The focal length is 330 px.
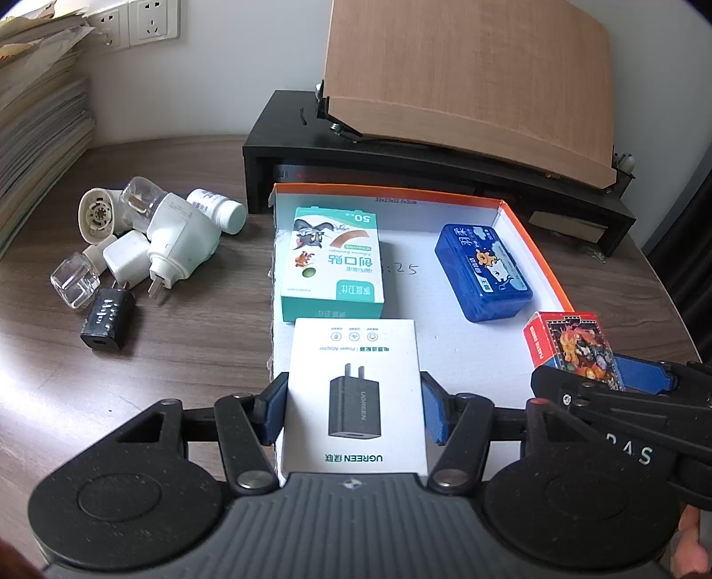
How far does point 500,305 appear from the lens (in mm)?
248

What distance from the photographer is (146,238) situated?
240 mm

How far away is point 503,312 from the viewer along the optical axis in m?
0.26

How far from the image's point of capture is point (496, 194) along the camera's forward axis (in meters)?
0.31

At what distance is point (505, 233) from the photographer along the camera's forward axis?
30.6 cm

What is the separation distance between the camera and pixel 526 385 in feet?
0.76

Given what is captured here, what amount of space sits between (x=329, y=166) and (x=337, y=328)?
20.7 cm

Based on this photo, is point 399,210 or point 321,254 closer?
point 321,254

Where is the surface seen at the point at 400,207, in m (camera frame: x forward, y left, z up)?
(0.301, -0.043, 0.092)

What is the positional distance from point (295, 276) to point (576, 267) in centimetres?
34.0

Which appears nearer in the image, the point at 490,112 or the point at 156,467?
the point at 156,467

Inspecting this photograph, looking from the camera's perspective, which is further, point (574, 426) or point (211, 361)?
point (211, 361)

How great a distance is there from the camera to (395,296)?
26.8 cm

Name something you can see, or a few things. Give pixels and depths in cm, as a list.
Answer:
- orange-rimmed tray (534,250): 26.6 cm
- wooden board (467,76): 27.3 cm
- white charger box (354,379): 13.5 cm
- black charger (107,319): 19.5 cm
- black shelf (312,147): 26.5 cm
- blue tin (483,272): 25.5 cm

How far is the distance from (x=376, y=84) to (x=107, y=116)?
0.45 metres

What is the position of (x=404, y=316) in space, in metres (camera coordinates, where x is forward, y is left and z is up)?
(0.258, -0.039, -0.009)

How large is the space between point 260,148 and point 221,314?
0.482ft

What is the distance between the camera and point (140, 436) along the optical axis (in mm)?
74
